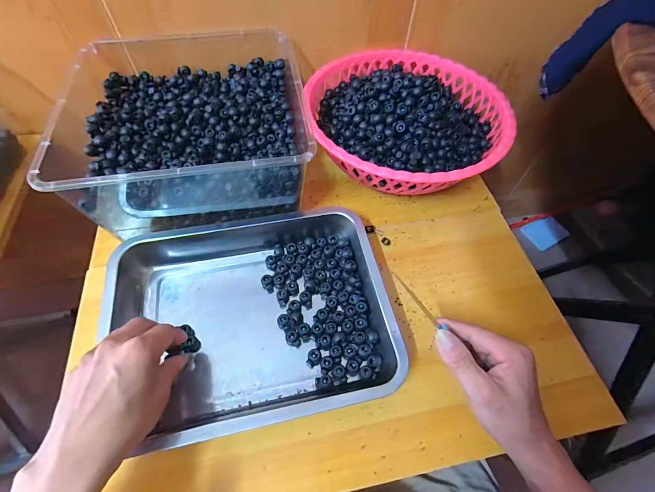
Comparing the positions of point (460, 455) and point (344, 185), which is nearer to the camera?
point (460, 455)

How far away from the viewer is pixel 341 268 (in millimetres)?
438

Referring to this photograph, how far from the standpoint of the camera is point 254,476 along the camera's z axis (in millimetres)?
327

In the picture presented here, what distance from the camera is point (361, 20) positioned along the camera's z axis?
0.527 metres

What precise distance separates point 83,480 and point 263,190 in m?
0.309

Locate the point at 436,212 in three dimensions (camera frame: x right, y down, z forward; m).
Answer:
(0.168, -0.052, 0.513)

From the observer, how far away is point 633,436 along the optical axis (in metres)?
0.864

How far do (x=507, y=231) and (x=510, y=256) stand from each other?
48mm

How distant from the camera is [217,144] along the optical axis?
0.462 m

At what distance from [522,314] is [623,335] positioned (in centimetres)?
26.7

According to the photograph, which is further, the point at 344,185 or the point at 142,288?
the point at 344,185

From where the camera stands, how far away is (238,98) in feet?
1.622

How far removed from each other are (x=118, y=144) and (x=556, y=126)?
100.2 cm

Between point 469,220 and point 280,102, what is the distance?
33.5 cm

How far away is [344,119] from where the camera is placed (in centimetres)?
48.0

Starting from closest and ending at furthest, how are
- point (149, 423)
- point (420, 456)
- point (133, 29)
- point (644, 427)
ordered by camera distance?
point (149, 423) → point (420, 456) → point (133, 29) → point (644, 427)

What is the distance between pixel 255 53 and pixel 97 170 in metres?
0.294

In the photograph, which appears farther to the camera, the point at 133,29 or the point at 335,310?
the point at 133,29

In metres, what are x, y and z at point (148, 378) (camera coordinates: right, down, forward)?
(-0.148, 0.110, 0.277)

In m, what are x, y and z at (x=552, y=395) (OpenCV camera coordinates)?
(0.260, 0.173, 0.386)

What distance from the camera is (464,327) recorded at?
1.070 feet

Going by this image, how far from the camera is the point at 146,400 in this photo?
273 millimetres

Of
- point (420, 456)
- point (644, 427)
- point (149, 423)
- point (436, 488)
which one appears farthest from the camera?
point (644, 427)
